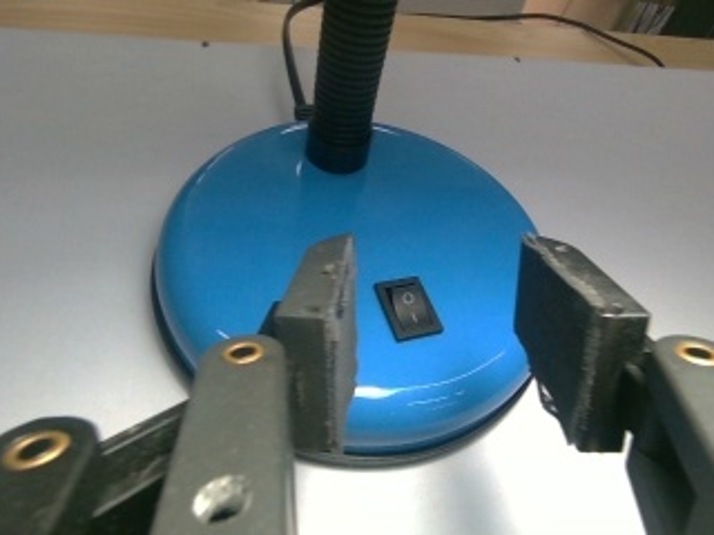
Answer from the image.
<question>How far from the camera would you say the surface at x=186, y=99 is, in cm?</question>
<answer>23.7</answer>
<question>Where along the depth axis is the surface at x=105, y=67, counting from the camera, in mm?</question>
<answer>243</answer>
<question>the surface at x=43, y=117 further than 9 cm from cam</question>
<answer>Yes</answer>
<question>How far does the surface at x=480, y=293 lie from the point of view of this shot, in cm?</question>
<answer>15.6</answer>
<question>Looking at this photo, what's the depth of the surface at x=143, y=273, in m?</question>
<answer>0.170</answer>
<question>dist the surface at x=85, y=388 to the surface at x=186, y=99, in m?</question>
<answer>0.151</answer>
